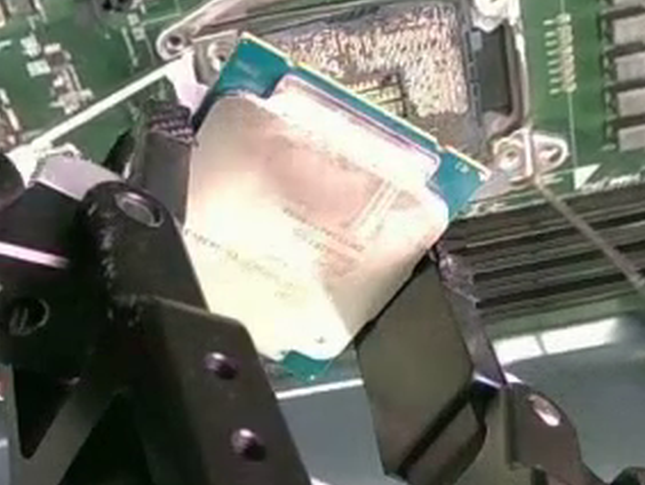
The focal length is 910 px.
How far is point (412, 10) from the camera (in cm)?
23.1
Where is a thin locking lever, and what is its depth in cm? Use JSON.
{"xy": [607, 252], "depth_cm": 27.1}
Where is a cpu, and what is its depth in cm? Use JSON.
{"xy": [321, 218], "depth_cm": 14.0}
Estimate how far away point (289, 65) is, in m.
0.14
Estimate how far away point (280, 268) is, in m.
0.14
